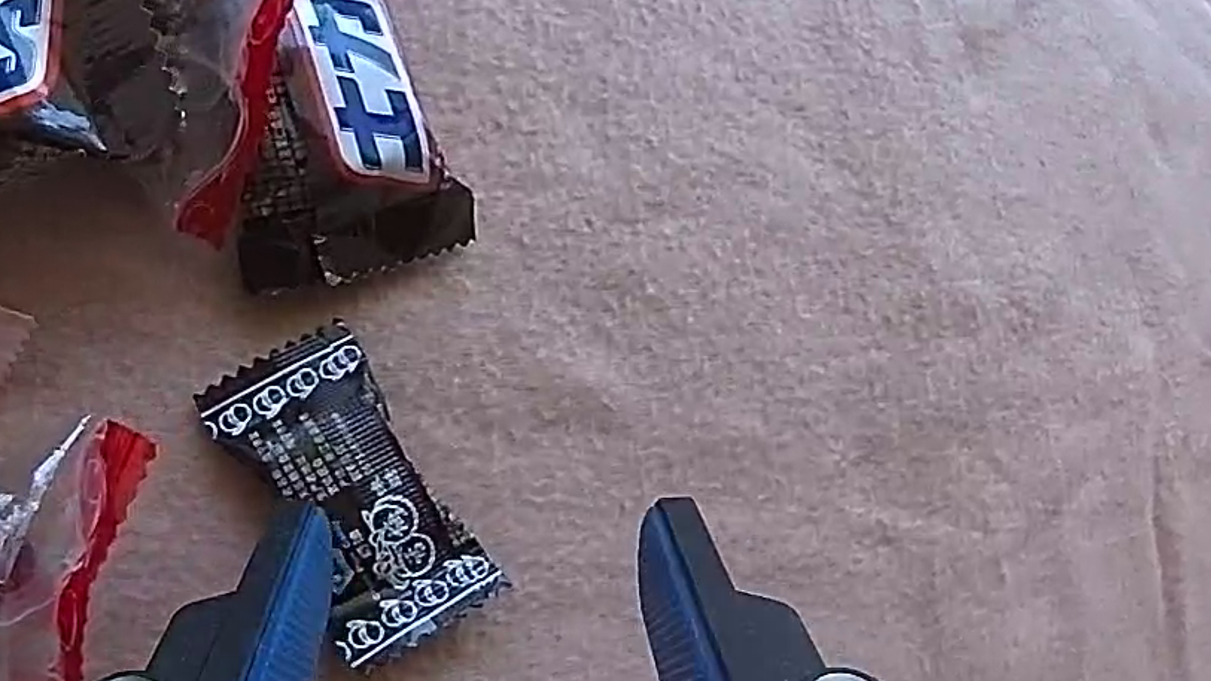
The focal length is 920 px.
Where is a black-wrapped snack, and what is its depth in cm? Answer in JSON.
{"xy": [300, 416], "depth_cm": 13.8}
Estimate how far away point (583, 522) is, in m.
0.153
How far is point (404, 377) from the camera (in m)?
0.151
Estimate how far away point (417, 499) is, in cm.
13.7
